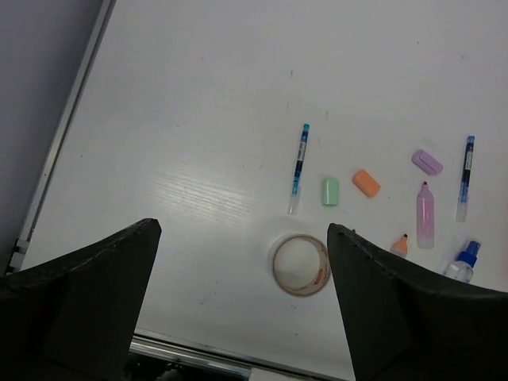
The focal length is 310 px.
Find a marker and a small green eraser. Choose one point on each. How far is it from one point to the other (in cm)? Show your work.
Marker: pixel (468, 158), depth: about 50.1 cm
Small green eraser: pixel (330, 184), depth: about 47.2 cm
Gap across the image: about 23.7 cm
Depth gap = 50.1 - 47.2 = 2.9 cm
Distance = sqrt(gap across the image^2 + depth gap^2) = sqrt(23.7^2 + 2.9^2) = 23.9 cm
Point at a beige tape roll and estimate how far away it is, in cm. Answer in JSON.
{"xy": [318, 282], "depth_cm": 43.9}
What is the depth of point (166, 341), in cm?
44.0
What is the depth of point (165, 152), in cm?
46.8
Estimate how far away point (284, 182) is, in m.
0.477
